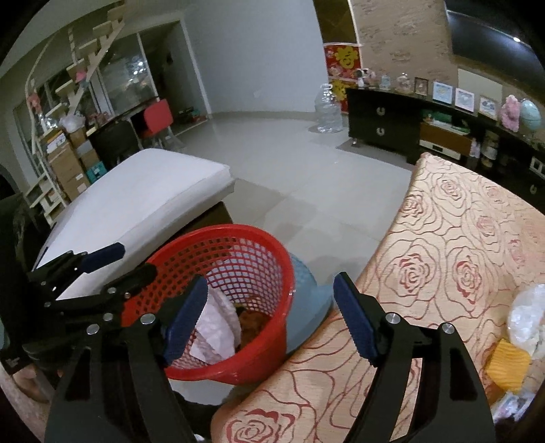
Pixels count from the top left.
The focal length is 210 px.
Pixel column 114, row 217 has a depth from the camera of 450 mm.
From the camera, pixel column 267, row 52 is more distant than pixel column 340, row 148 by 323 mm.
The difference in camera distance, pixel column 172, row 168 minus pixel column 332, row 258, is -173 mm.
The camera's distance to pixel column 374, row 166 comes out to 1138 mm.
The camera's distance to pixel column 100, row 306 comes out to 97 mm.
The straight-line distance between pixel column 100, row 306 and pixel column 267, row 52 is 2503 mm.
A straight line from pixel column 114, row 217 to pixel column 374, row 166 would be 1300 mm long.
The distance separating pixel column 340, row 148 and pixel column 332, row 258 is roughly 967 mm.
